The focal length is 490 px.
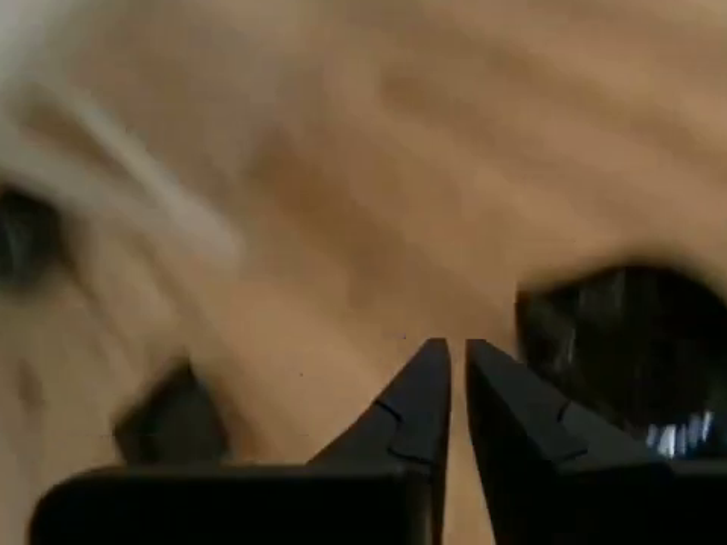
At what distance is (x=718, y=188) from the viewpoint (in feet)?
0.637

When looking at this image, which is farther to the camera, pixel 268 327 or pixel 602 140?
pixel 268 327

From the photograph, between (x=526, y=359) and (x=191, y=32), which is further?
(x=191, y=32)

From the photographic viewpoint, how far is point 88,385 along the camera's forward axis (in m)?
0.319

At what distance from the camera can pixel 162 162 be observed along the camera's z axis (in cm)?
34.0

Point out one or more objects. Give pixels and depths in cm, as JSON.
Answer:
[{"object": "wavy-edged black plate", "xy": [656, 364], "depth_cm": 18.7}]

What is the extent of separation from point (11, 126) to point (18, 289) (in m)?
0.149

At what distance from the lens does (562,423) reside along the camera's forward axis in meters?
0.064

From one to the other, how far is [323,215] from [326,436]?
0.383 feet

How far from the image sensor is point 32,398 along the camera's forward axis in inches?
13.25

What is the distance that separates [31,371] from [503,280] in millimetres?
313

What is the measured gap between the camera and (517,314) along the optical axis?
0.218 m

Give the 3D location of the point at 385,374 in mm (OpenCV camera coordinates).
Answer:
(11, 50, 238)

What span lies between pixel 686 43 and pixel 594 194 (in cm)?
8.5

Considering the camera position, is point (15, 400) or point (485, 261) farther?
point (15, 400)

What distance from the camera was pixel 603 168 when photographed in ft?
0.713

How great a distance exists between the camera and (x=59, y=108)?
405 mm

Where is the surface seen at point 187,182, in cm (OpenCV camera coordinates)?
(-11.2, -5.8, 32.6)
